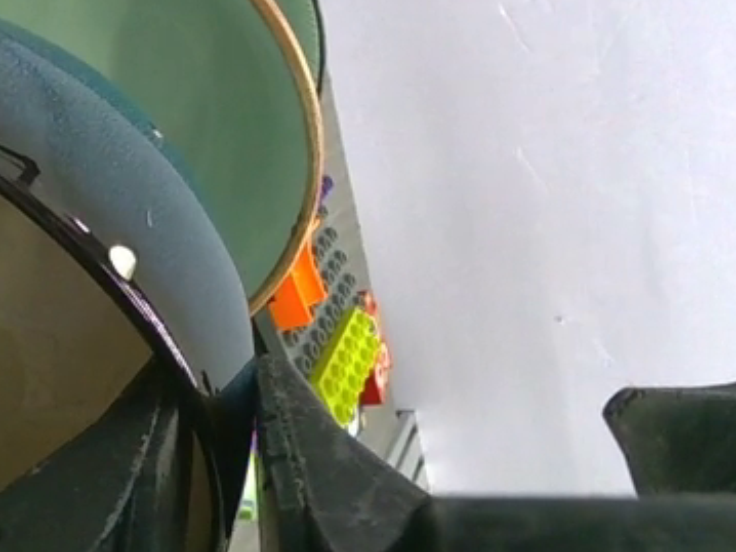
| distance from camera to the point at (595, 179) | 68.4 cm |
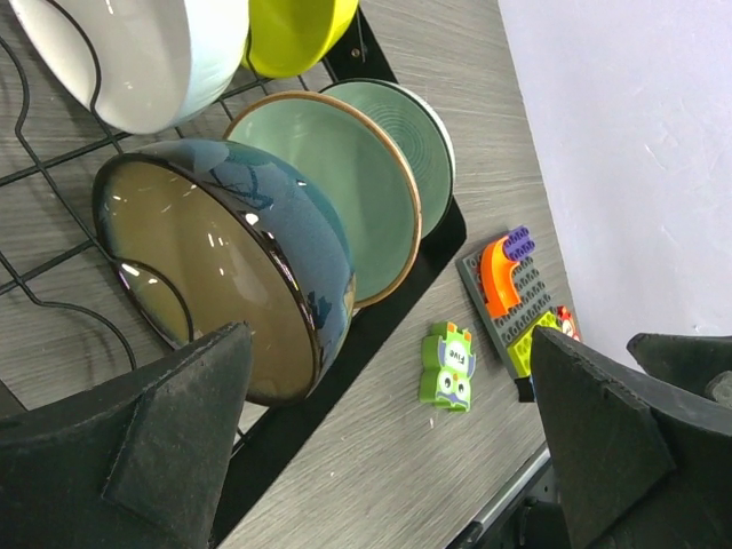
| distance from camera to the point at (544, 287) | 55.8 cm |
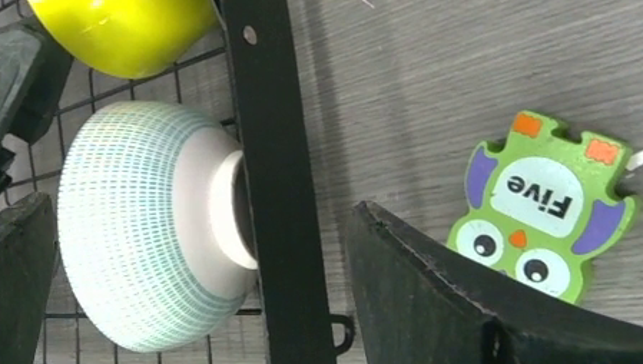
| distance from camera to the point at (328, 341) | 26.4 cm |
